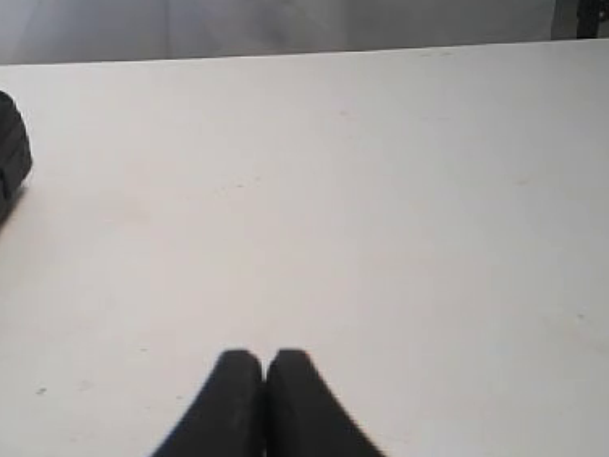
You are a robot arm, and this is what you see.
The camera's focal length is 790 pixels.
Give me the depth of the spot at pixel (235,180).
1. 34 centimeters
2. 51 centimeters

2

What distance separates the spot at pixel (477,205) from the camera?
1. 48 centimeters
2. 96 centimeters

1

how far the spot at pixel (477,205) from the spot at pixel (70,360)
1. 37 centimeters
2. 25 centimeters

2

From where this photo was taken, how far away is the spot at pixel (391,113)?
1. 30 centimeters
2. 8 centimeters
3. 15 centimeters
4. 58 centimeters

4

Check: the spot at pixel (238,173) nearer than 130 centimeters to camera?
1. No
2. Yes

2

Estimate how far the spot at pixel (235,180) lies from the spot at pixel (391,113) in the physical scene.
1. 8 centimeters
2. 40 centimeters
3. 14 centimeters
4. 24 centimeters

3

